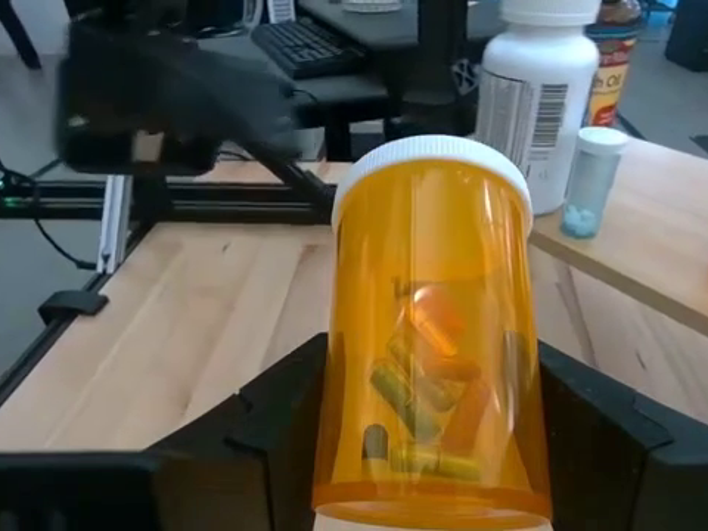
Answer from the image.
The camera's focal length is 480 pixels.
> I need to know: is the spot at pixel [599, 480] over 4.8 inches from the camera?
Nope
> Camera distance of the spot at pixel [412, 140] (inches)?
About 3.7 inches from the camera.
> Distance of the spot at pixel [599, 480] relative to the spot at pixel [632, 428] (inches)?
Approximately 0.5 inches.
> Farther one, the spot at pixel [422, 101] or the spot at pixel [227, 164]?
The spot at pixel [227, 164], I'd say.
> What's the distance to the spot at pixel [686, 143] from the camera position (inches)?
Somewhere near 108.5 inches.
